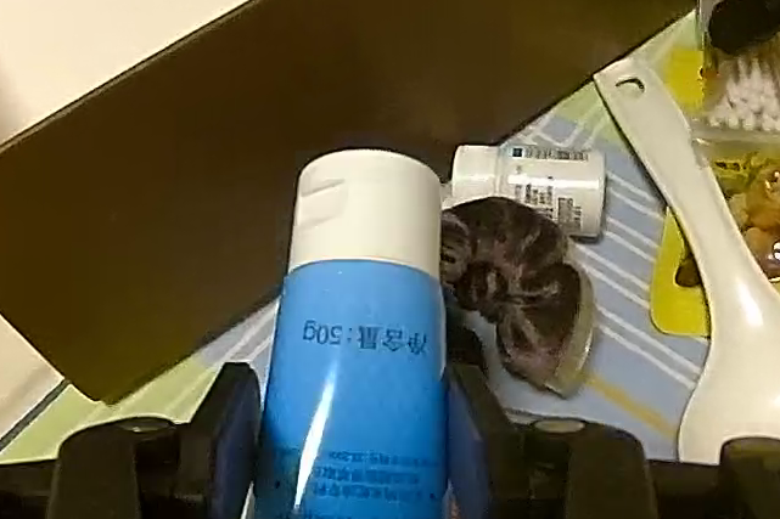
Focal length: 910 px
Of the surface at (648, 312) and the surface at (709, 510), the surface at (709, 510) is higher.
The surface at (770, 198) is 17 millimeters above the work surface.
